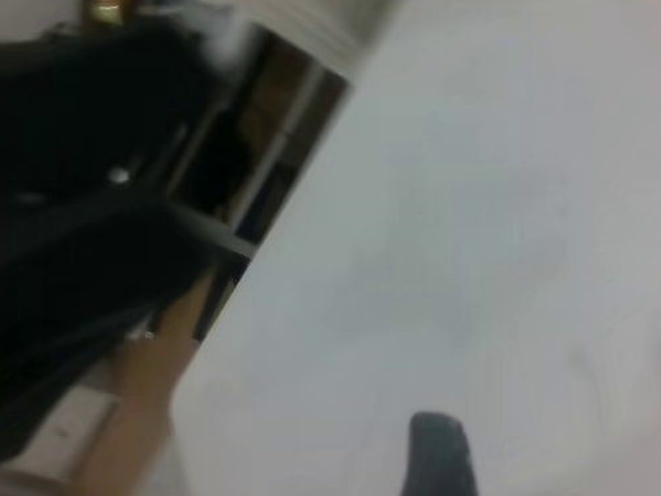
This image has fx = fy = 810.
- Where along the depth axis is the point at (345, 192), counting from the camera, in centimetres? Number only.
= 82.5
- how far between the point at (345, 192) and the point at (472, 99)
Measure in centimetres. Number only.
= 17.7
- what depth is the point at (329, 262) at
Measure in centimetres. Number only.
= 80.0
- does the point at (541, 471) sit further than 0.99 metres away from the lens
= No.
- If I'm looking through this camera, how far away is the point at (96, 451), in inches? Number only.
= 138.3
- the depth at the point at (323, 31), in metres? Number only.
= 0.936
